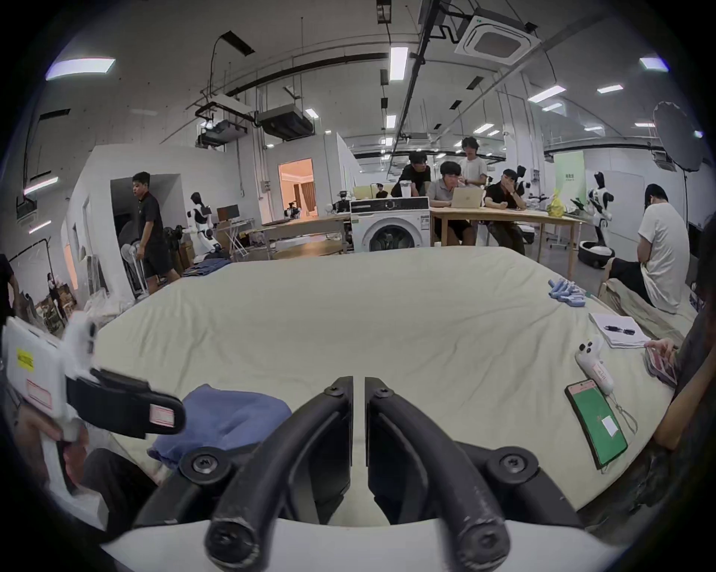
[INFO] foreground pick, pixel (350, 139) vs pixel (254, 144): pixel (254, 144)
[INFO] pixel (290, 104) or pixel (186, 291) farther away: pixel (290, 104)
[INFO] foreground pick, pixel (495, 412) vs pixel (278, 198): pixel (495, 412)
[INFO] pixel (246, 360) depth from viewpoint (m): 0.38
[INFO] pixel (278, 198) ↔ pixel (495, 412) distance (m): 7.05
